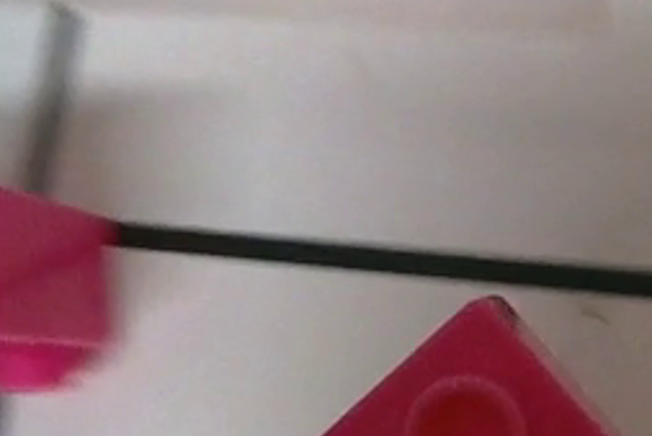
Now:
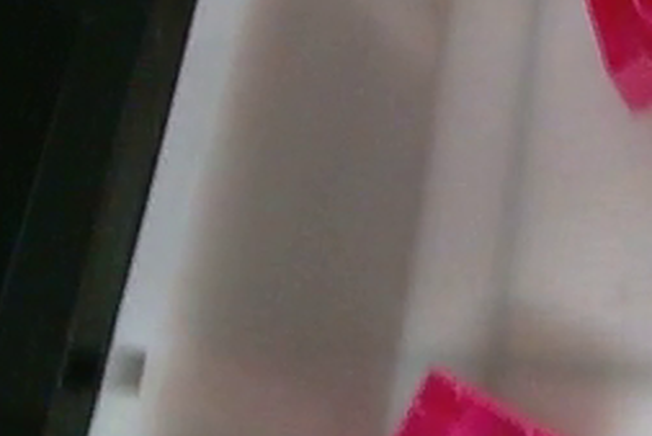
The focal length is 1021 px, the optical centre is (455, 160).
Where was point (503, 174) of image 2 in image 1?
out of view
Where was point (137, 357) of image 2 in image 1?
out of view
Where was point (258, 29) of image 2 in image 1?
out of view
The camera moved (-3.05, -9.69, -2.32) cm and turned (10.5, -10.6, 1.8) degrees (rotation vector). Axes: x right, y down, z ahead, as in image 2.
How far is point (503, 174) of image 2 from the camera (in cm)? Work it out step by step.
In image 1: out of view, so can't triangulate
Depth ≈ 22.9 cm
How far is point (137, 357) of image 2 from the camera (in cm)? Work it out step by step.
In image 1: out of view, so can't triangulate
Depth ≈ 15.4 cm
